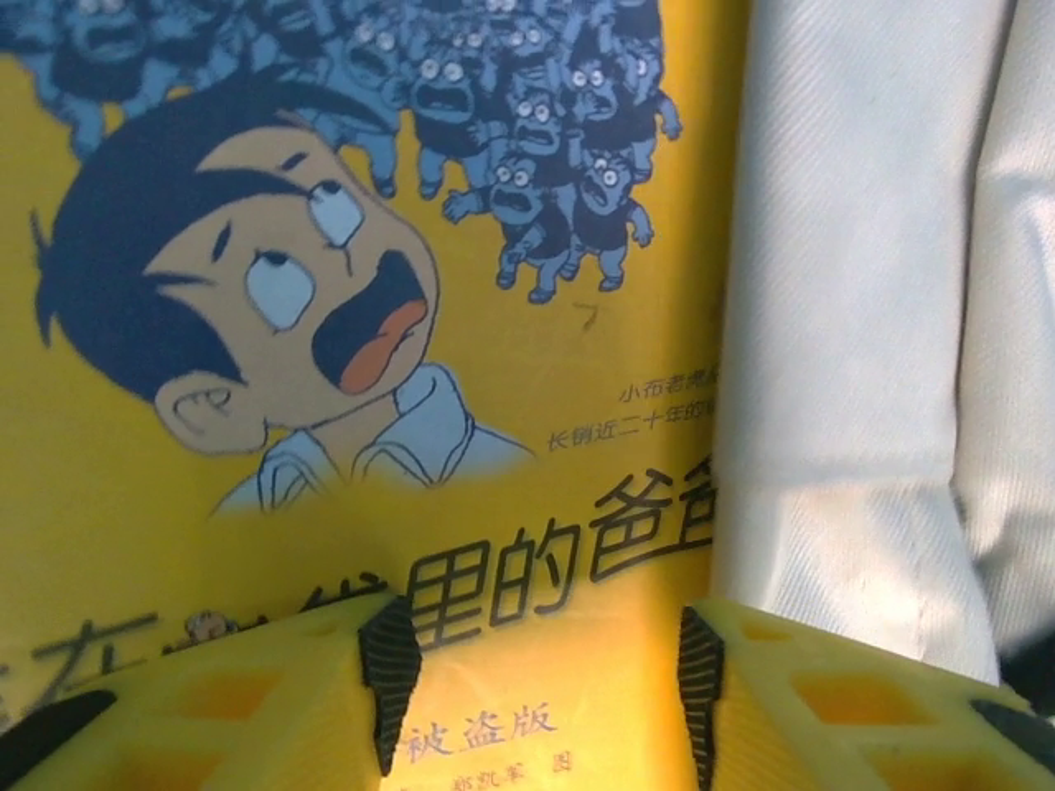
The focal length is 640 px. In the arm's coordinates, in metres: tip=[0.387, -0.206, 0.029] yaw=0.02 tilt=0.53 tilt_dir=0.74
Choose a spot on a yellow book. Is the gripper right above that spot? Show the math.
Yellow book: at (132, 544)
Going straight down, the gripper lands at: (523, 615)
Error right in the image ≈ -0.051 m
Error up in the image ≈ 0.018 m
Image right, in the arm's axes = (cos(yaw), sin(yaw)) = (cos(0.02), sin(0.02)) = (1.000, 0.020)
Image up, in the arm's axes = (-sin(yaw), cos(yaw)) = (-0.020, 1.000)
Move = error right · image right + error up · image up = -0.051 · (1.000, 0.020) + 0.018 · (-0.020, 1.000) = (-0.051, 0.017) m
Target = tip + move = (0.387, -0.206) + (-0.051, 0.017) = (0.336, -0.189) m
Length of the move = √((-0.051)² + 0.017²) = 0.054 m
Lined up (within 0.02 m)? 0.054 ≥ 0.02, so no
